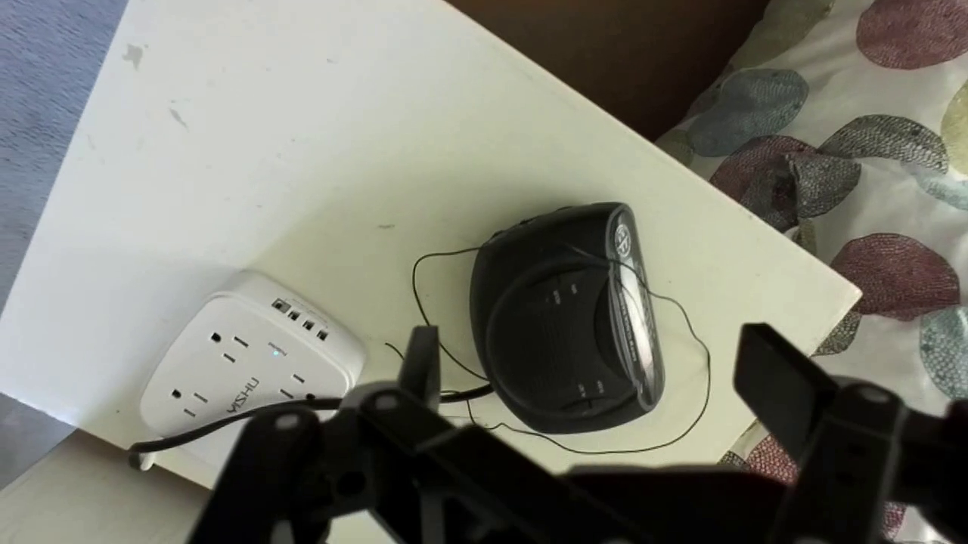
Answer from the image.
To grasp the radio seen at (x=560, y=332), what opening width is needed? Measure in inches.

Close to 4.2 in.

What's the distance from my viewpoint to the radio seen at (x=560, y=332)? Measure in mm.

It's roughly 303 mm from the lens.

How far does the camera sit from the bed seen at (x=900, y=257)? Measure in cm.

54.6 cm.

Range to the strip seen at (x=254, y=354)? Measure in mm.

Roughly 315 mm.

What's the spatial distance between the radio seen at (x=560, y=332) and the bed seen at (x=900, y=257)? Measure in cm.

approx 44.2 cm

